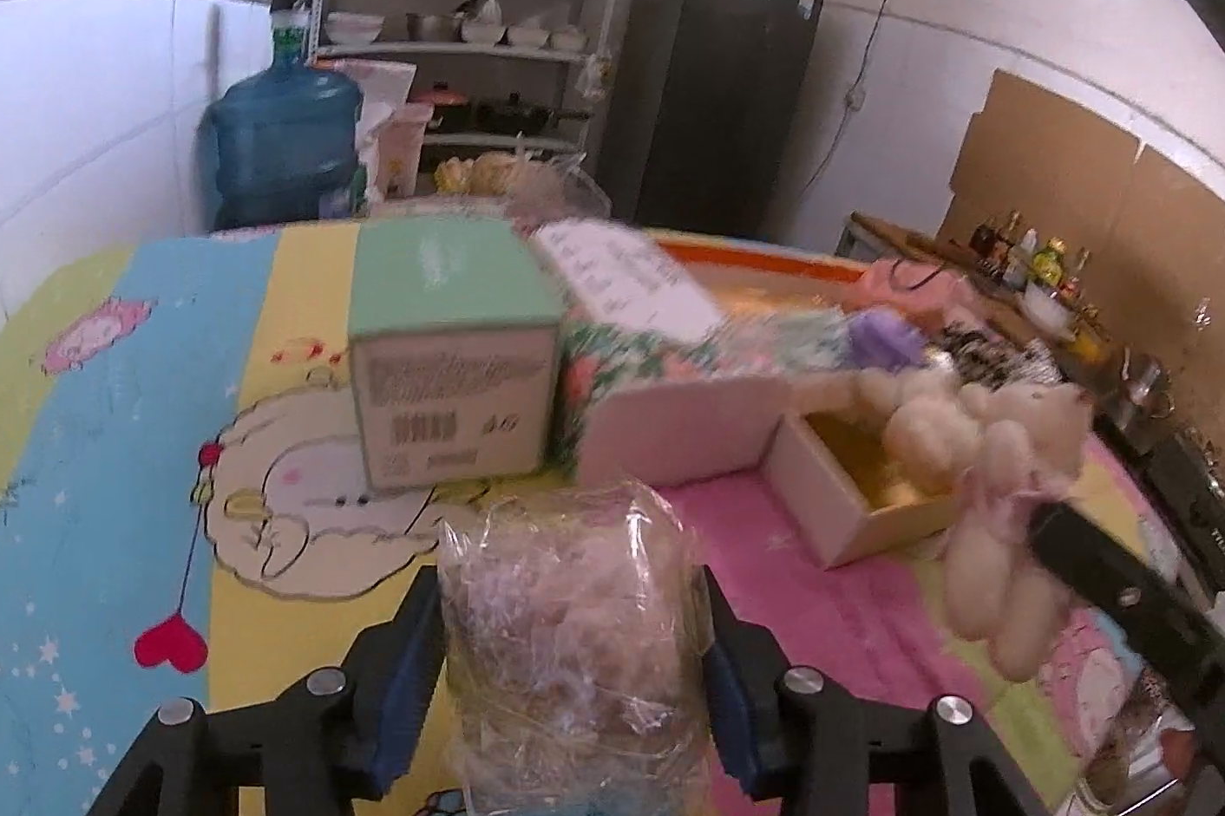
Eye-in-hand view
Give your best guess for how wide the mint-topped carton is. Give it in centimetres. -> approximately 6.2 cm
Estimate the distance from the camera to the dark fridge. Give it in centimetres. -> approximately 153.9 cm
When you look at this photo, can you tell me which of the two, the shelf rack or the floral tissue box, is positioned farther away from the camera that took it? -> the shelf rack
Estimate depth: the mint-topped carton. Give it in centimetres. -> approximately 15.1 cm
